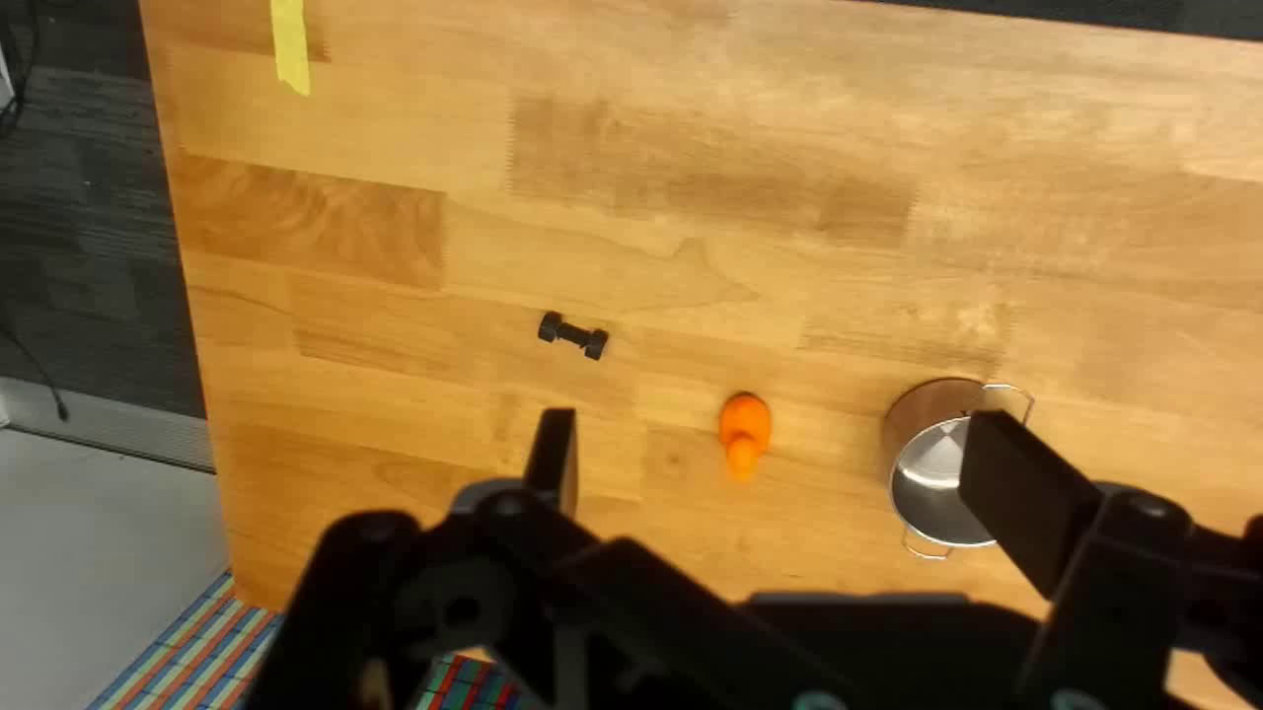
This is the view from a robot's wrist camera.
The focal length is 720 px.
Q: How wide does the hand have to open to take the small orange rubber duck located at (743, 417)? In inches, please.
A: 1.4
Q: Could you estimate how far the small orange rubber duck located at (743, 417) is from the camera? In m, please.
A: 0.519
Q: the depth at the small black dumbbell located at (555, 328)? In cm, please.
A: 53.4
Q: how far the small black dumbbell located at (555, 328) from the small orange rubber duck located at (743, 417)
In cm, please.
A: 15.2
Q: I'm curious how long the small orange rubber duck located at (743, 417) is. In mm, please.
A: 64
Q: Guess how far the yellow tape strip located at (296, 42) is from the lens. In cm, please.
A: 50.1
